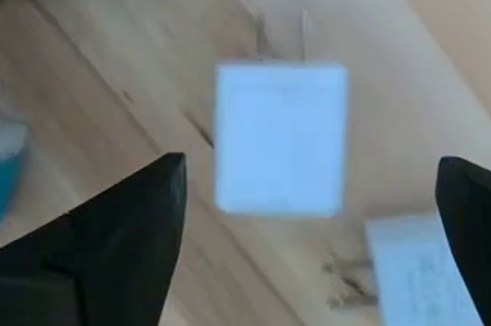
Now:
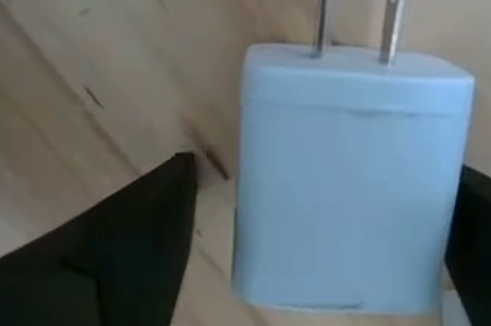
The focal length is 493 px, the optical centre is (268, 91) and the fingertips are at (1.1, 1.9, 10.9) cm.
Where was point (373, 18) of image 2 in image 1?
[296, 40]
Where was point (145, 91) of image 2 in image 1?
[160, 92]
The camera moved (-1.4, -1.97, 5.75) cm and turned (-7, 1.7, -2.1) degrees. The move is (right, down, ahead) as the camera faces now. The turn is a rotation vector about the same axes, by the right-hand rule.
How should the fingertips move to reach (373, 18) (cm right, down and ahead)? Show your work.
Same point in image 1: (296, 40)
Lens distortion: small
With the camera's turn undone = (296, 40) rotated by (7, -1.7, 2.1) degrees = (285, -21)
Parallax in x = 285 - 373 = -88 px
Pixels from centre = 285 - 268 = 17 px
Depth = (focal length * move right - pixels from centre * move ahead) / parallax = (493 * (-1.4) - 17 * 5.75) / (-88) = (-690.2 - 97.75) / (-88) = -787.95 / (-88) = 9.0 cm
Right of the camera = (x - centre x) * depth / focal length = (373 - 268) * 9.0 / 493 = 1.9 cm
Down from the camera = (y - centre y) * depth / focal length = (18 - 91) * 9.0 / 493 = -1.3 cm
From the fingertips = (right, down, depth) - fingertips = (1.9, -1.3, 9.0) - (1.1, 1.9, 10.9) = (0.8, -3.2, -1.9) cm
Is that point where the fingertips would close? no
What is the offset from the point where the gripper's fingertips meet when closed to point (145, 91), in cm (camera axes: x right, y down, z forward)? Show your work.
Same point in image 1: (160, 92)
Lens distortion: small
With the camera's turn undone = (160, 92) rotated by (7, -1.7, 2.1) degrees = (145, 27)
Parallax in y = 27 - 91 = -64 px
Pixels from centre = 27 - 91 = -64 px
Depth = (focal length * move down - pixels from centre * move ahead) / parallax = (493 * (-1.97) - (-64) * 5.75) / (-64) = (-971.21 - (-368)) / (-64) = -603.21 / (-64) = 9.4 cm
Right of the camera = (x - centre x) * depth / focal length = (145 - 268) * 9.4 / 493 = -2.3 cm
Down from the camera = (y - centre y) * depth / focal length = (91 - 91) * 9.4 / 493 = 0.0 cm
From the fingertips = (right, down, depth) - fingertips = (-2.3, 0.0, 9.4) - (1.1, 1.9, 10.9) = (-3.4, -1.9, -1.5) cm
Is that point where the fingertips would close? no
